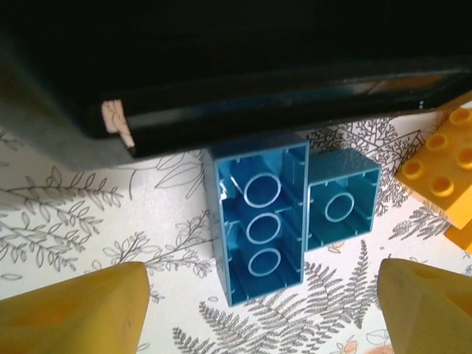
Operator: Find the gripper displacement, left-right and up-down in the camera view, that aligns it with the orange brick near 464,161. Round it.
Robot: Right: 3 in, up: 0 in
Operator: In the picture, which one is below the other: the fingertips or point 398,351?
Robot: Point 398,351
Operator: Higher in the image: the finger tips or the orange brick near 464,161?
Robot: The orange brick near 464,161
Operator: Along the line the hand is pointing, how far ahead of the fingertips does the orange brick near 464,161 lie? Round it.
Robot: 2 in
